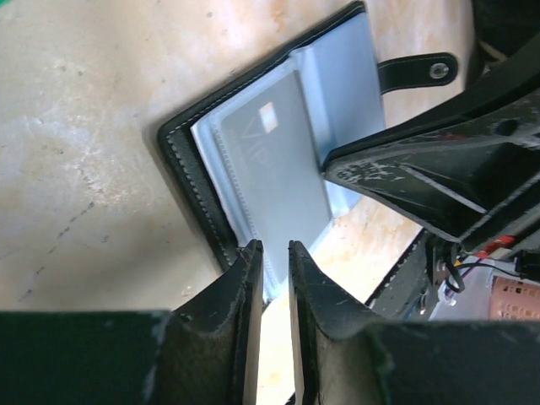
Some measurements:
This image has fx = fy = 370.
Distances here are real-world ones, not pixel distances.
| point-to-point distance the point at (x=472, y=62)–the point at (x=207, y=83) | 0.390 m |
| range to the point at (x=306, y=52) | 0.167 m |
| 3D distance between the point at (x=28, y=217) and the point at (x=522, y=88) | 0.190 m |
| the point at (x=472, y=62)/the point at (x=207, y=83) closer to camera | the point at (x=207, y=83) |
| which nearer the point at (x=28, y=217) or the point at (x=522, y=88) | the point at (x=28, y=217) |
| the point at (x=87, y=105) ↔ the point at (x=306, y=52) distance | 0.101 m |
